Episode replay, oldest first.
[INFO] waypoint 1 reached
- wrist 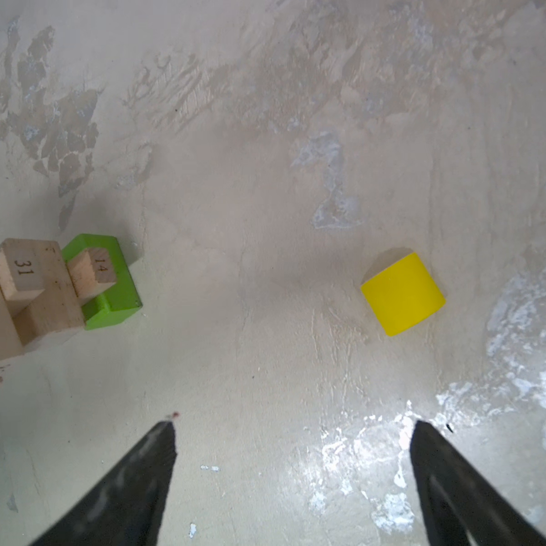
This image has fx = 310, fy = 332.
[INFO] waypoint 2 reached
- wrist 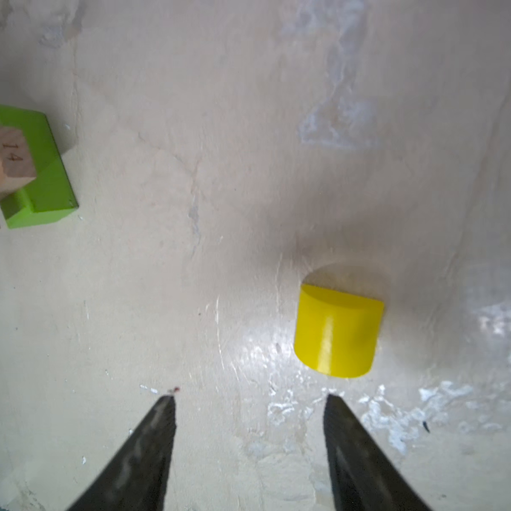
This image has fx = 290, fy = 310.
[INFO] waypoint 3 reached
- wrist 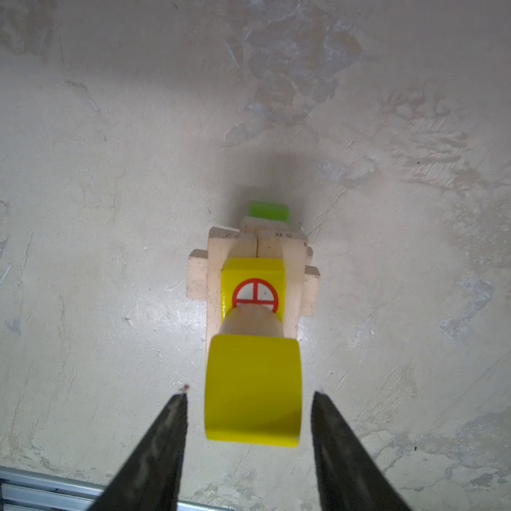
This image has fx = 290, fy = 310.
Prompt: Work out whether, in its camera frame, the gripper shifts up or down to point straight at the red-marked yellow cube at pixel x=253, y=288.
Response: up

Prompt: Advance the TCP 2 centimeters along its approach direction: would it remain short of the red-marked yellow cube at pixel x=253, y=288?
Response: yes

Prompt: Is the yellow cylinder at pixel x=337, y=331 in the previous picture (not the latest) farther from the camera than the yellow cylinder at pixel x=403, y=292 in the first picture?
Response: no

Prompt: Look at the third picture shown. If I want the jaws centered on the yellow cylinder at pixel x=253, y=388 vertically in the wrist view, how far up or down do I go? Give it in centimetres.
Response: 1.3 centimeters up

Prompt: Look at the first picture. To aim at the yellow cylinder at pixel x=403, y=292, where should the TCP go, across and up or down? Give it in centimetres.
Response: 5.8 centimeters right; 0.7 centimeters up

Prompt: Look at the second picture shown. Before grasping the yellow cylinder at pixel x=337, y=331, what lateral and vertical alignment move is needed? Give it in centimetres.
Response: 3.6 centimeters right; 0.9 centimeters up

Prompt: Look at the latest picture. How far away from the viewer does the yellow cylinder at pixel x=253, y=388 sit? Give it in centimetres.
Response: 8.7 centimeters

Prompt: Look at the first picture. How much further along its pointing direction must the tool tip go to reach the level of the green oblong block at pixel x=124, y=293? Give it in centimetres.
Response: 13.9 centimeters

